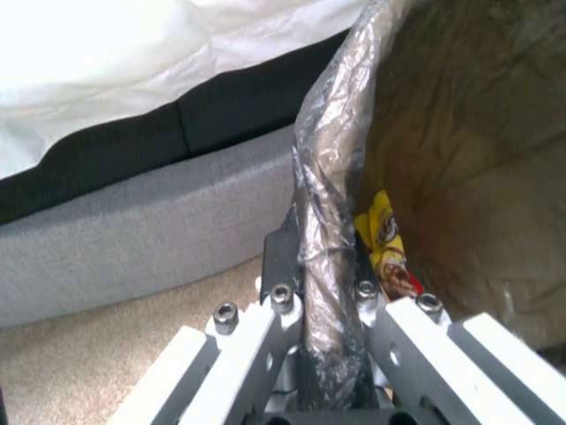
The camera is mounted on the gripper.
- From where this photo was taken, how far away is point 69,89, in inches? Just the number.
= 9.8
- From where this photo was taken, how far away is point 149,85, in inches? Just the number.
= 11.4
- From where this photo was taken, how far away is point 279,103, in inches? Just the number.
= 17.0
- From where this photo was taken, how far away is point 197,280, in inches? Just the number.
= 21.5
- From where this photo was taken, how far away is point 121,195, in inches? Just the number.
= 15.7
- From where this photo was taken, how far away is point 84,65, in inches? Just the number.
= 9.4
